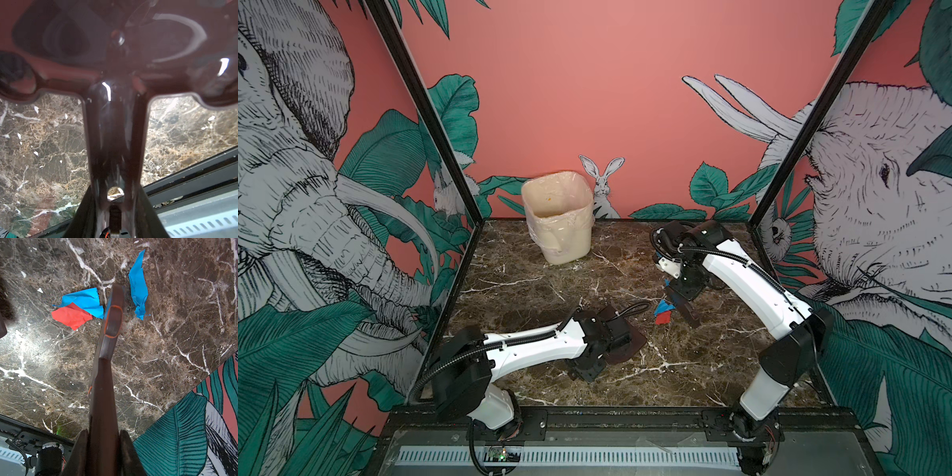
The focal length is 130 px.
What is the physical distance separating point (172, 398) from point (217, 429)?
142 mm

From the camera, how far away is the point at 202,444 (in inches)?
16.39

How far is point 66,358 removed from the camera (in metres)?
0.265

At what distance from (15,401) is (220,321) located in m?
0.513

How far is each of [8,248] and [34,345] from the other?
5.30 inches

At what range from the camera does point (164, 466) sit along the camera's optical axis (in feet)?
1.434

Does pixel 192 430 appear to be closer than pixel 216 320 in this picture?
No

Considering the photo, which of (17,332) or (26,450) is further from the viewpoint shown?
(26,450)

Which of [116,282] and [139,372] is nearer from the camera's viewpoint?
[116,282]

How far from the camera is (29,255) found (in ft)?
0.601

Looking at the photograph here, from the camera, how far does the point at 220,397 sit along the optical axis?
0.458 metres

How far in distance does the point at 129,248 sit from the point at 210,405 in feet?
1.556

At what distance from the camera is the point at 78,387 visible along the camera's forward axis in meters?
0.303

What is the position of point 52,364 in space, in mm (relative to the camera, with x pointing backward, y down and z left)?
(-259, 15, 138)

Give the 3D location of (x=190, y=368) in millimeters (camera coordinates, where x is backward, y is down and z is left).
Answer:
(-403, 32, -197)

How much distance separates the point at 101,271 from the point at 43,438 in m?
0.383

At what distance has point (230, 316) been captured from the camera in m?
0.367

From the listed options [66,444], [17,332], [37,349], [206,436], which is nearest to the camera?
[17,332]

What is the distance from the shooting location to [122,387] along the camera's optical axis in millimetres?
348

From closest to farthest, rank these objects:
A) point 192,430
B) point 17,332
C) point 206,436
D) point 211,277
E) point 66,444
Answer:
point 17,332 → point 211,277 → point 66,444 → point 206,436 → point 192,430

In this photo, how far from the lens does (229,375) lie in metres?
0.481

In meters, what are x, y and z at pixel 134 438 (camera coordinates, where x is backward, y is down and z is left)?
(-0.460, 0.263, -0.049)

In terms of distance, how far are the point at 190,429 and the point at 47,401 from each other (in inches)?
17.48
